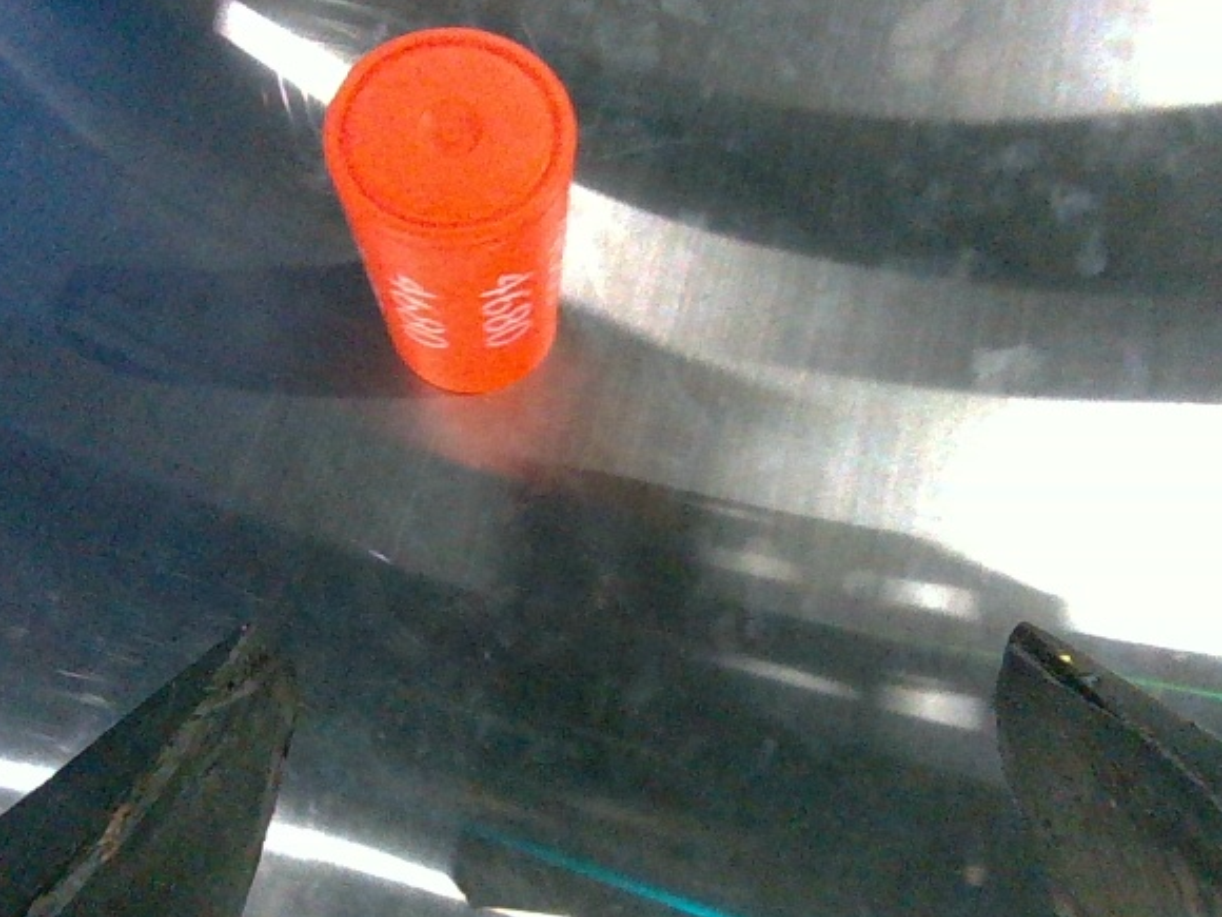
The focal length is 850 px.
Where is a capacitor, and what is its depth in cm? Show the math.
Location: (449, 205)
Edge pixels: (358, 248), (575, 165)
Size in the image = √((575 − 358)² + (248 − 165)²) = 232 px
Physical size ≈ 4.8 cm
Distance = focal length × physical size / size in the image = 850 × 4.8 / 232 = 17.6 cm
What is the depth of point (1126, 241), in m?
0.264
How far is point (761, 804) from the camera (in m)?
0.215
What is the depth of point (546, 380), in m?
0.241
